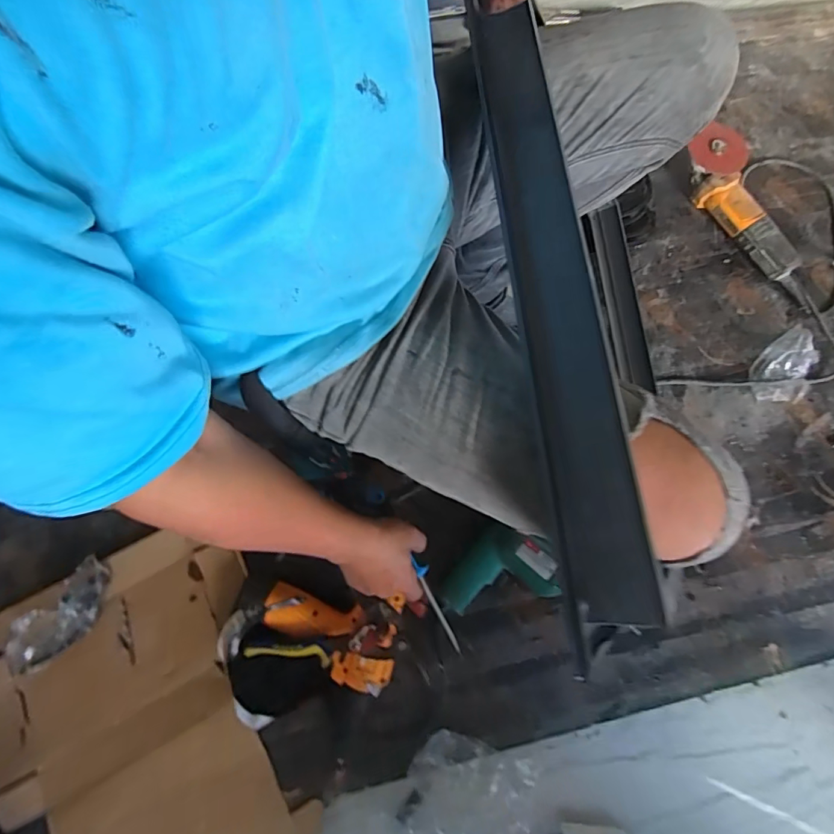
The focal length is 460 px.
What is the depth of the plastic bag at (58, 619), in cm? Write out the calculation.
Edges: (6, 664), (111, 574)
Actual size: about 17.7 cm
Apparent size = sqrt((111 - 6)^2 + (664 - 574)^2) = 138 px
Depth = focal length * actual size / apparent size = 460 * 17.7 / 138 = 59.0 cm
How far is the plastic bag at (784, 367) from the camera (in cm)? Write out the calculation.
Edges: (797, 323), (797, 400)
Actual size: about 12.6 cm
Apparent size = 400 - 323 = 77 px
Depth = focal length * actual size / apparent size = 460 * 12.6 / 77 = 75.3 cm
